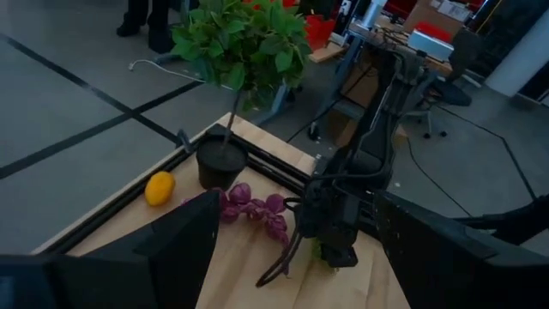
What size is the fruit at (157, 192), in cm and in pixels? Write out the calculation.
Actual span ~ 7.6 cm
Edges: (152, 206), (166, 172)
Span in the image = sqrt((166 - 152)**2 + (206 - 172)**2) = 37 px
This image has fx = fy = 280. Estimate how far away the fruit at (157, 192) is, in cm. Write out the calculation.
Depth = focal length * actual span / span in the image = 280 * 7.6 / 37 = 57.5 cm
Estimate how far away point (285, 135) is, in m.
2.496
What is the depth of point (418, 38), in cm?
197.5
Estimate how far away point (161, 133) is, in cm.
201.0
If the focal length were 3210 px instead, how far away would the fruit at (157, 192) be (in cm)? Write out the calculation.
Depth = focal length * actual span / span in the image = 3210 * 7.6 / 37 = 659.4 cm
